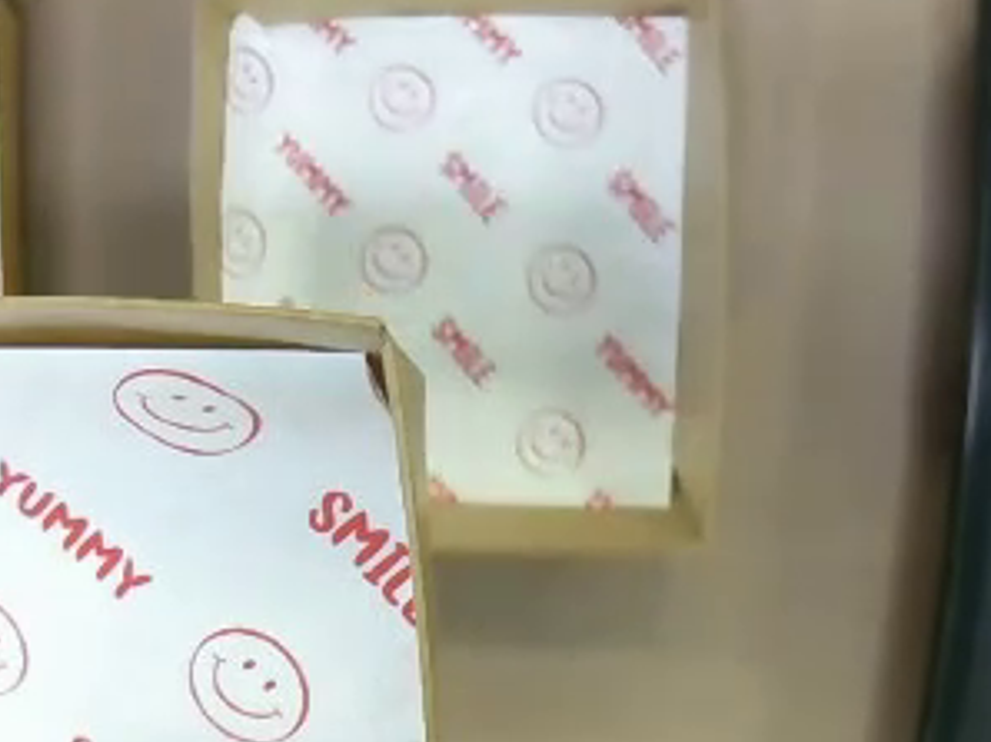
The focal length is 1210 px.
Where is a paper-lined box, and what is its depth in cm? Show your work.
Position in the image: (463, 151)
Endpoints: (194, 256), (723, 256)
Size in the image = 723 − 194 = 529 px
Physical size ≈ 14.5 cm
Distance = focal length × physical size ÷ size in the image = 1210 × 14.5 ÷ 529 = 33.2 cm
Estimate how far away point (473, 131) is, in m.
0.306
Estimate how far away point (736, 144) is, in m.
0.298
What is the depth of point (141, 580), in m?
0.146
